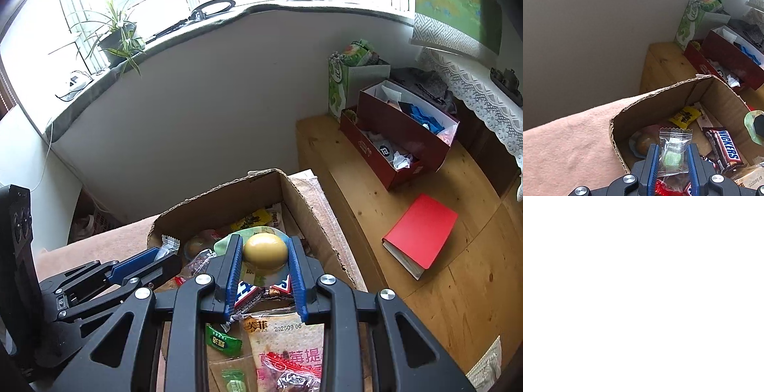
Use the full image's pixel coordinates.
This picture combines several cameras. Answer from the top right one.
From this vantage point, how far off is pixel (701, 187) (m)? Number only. 0.069
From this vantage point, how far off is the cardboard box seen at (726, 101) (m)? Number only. 0.211
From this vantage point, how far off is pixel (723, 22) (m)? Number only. 0.654
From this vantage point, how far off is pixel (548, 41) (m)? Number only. 0.496
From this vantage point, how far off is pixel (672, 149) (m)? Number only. 0.117
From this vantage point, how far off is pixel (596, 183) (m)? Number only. 0.169
